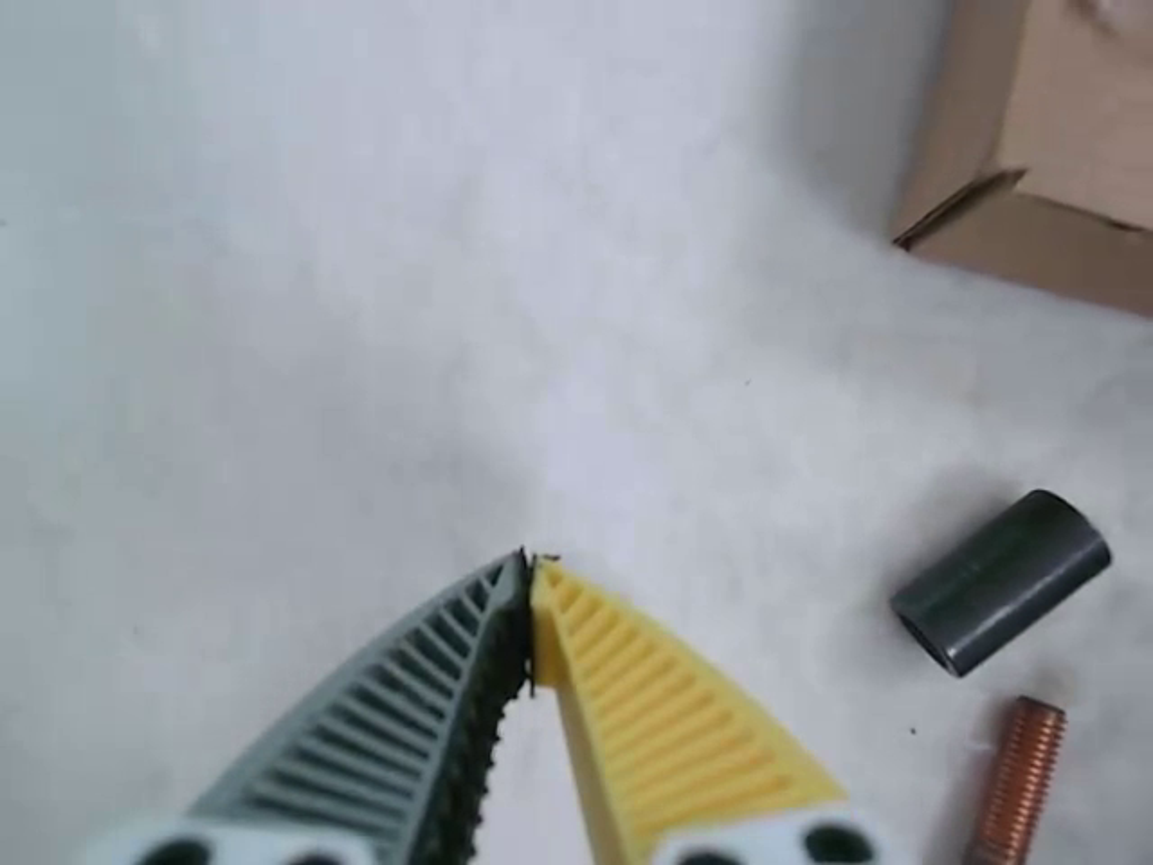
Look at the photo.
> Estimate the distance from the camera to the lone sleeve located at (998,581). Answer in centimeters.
14.1 cm.
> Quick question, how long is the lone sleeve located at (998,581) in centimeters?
3.5 cm.
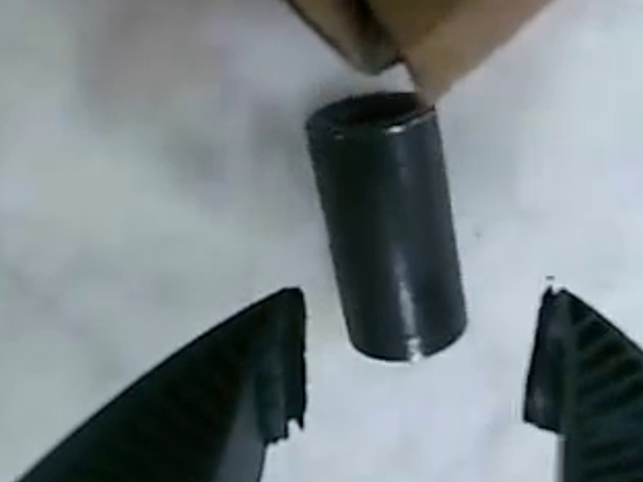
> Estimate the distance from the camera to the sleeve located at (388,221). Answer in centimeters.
13.2 cm.
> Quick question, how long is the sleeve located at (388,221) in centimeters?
4.0 cm.
